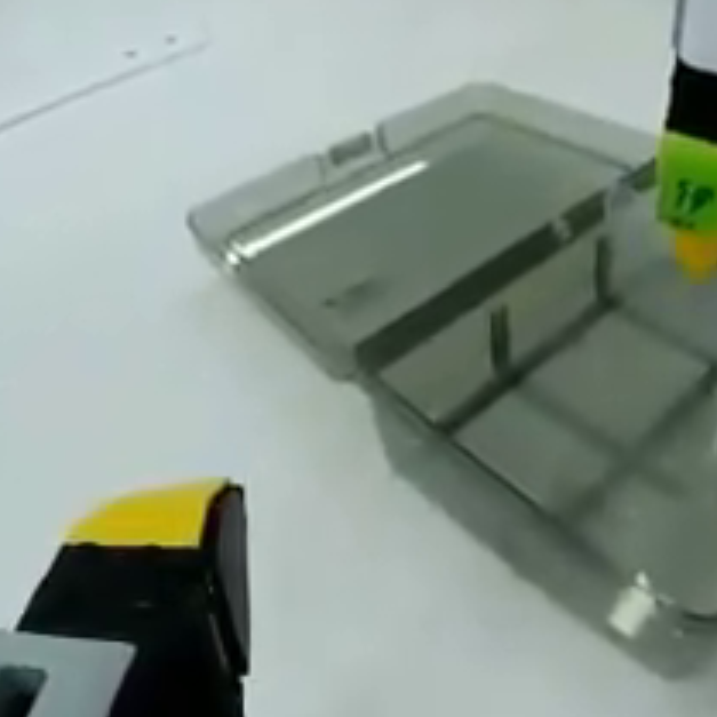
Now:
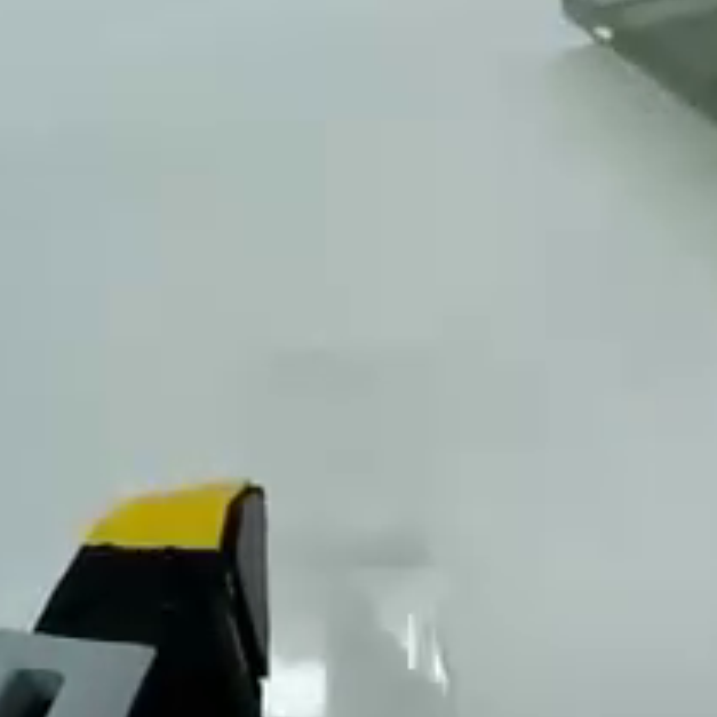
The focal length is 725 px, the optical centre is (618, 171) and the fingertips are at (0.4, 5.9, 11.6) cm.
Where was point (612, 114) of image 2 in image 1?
[248, 346]
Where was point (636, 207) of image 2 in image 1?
[262, 448]
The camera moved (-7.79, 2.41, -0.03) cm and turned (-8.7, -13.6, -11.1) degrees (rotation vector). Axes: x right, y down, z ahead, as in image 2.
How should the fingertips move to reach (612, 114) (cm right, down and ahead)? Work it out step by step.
Match in image 1: (248, 346)
Lens distortion: too large to triangulate
Depth by eye ≈ 26.2 cm
Right of the camera = (x − centre x) × depth ÷ focal length = (612 − 618) × 26.2 ÷ 725 = -0.2 cm
Down from the camera = (y − centre y) × depth ÷ focal length = (114 − 171) × 26.2 ÷ 725 = -2.1 cm
From the fingertips = (right, down, depth) − fingertips = (-0.2, -2.1, 26.2) − (0.4, 5.9, 11.6) = (-0.6, -8.0, 14.6) cm
Would the fingertips close on that exact spot? no
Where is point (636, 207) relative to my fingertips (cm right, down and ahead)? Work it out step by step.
Match in image 1: (262, 448)
Lens distortion: too large to triangulate
Depth by eye ≈ 22.7 cm
Right of the camera = (x − centre x) × depth ÷ focal length = (636 − 618) × 22.7 ÷ 725 = 0.6 cm
Down from the camera = (y − centre y) × depth ÷ focal length = (207 − 171) × 22.7 ÷ 725 = 1.1 cm
From the fingertips = (right, down, depth) − fingertips = (0.6, 1.1, 22.7) − (0.4, 5.9, 11.6) = (0.2, -4.8, 11.1) cm
Would the fingertips close on that exact spot? no
